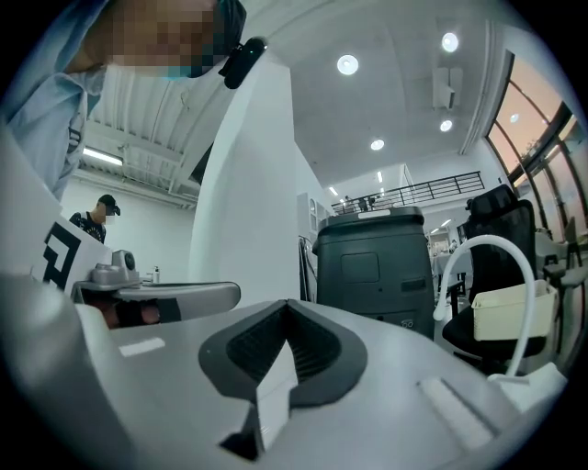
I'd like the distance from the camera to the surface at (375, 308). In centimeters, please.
46.4 centimetres.
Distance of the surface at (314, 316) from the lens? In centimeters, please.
8.3 centimetres.
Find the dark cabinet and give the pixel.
(372, 266)
